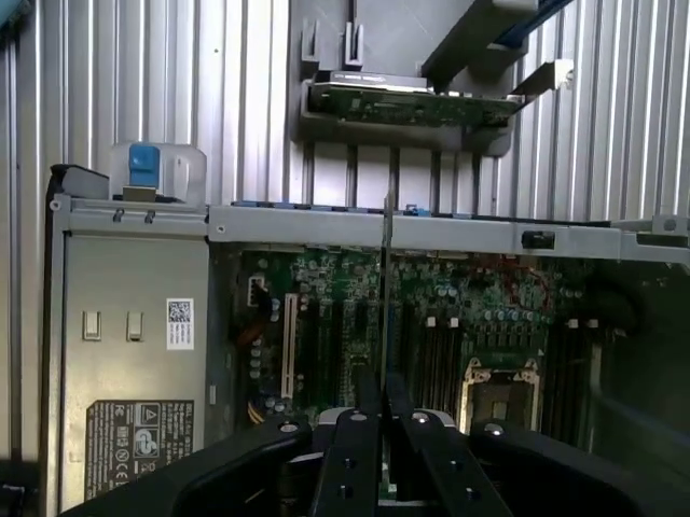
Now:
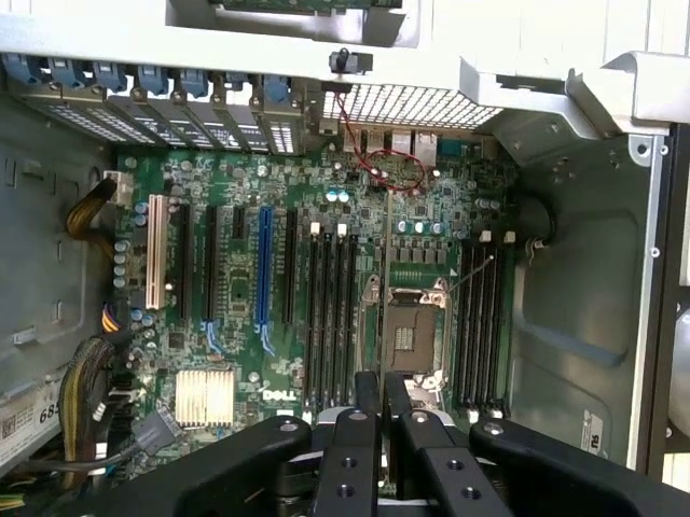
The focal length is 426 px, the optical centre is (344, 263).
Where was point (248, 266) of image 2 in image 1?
[366, 353]
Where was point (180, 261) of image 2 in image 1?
[306, 351]
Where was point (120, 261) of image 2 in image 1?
[256, 354]
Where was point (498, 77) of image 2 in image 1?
[638, 235]
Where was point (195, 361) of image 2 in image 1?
hidden
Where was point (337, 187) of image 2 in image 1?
[444, 281]
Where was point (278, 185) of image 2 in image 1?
[393, 280]
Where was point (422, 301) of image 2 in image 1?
[515, 378]
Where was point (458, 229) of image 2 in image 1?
[546, 315]
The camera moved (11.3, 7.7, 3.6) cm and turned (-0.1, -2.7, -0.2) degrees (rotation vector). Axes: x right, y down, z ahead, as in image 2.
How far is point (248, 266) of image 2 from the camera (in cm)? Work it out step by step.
Match in image 1: (366, 353)
Lens distortion: small
Without the rotation = (366, 353) rotated by (0.1, 2.7, 0.2) degrees = (386, 353)
Parallax in x = 386 - 248 = 138 px
Pixels from centre = 386 - 344 = 42 px
Depth = (focal length * move right - pixels from centre * move ahead) / parallax = (426 * 11.3 - 42 * 3.6) / 138 = (4813.8 - 151.2) / 138 = 4662.6 / 138 = 33.8 cm
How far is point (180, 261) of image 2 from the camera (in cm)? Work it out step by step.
Match in image 1: (306, 351)
Lens distortion: small
Without the rotation = (306, 351) rotated by (0.1, 2.7, 0.2) degrees = (326, 350)
Parallax in x = 326 - 180 = 146 px
Pixels from centre = 326 - 344 = -18 px
Depth = (focal length * move right - pixels from centre * move ahead) / parallax = (426 * 11.3 - (-18) * 3.6) / 146 = (4813.8 - (-64.8)) / 146 = 4878.6 / 146 = 33.4 cm
